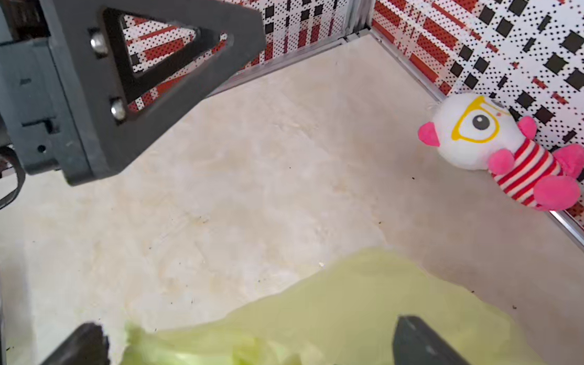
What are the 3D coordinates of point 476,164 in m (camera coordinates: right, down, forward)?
(0.250, -0.027, 0.527)

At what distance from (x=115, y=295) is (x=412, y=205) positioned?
424 mm

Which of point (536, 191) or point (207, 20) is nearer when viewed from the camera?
point (207, 20)

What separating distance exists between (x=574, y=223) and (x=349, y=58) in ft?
1.349

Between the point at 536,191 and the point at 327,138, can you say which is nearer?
the point at 536,191

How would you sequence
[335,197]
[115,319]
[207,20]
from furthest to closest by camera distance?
1. [335,197]
2. [115,319]
3. [207,20]

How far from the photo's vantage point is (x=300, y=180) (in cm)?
54.1

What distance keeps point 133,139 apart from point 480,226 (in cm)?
52.1

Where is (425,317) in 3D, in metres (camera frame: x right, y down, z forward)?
(0.136, 0.129, 0.404)

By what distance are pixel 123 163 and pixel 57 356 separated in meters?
0.062

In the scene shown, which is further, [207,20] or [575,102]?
[575,102]

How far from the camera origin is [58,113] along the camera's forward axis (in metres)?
0.109

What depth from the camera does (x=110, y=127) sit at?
114 millimetres

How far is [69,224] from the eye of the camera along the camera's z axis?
47.6 centimetres

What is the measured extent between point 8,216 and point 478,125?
0.676 metres

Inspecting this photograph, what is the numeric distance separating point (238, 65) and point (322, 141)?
443 millimetres

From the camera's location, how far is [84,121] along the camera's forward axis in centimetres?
10.9

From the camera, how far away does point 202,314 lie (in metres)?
0.440

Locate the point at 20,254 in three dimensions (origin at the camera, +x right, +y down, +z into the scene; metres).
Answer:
(-0.377, 0.093, 0.450)

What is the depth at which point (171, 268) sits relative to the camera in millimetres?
462

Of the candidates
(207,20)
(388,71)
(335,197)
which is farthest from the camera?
(388,71)

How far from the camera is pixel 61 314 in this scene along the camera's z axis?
42.3 centimetres

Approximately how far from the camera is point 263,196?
52.3 centimetres
